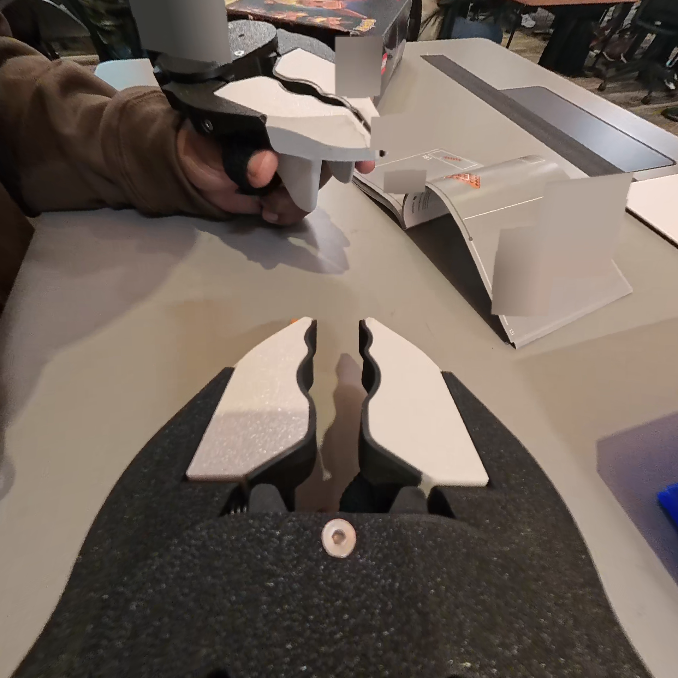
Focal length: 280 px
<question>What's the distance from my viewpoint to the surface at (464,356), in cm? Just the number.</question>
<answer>19.5</answer>
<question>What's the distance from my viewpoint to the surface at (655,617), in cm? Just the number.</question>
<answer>12.6</answer>
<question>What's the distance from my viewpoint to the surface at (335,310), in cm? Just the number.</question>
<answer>21.4</answer>
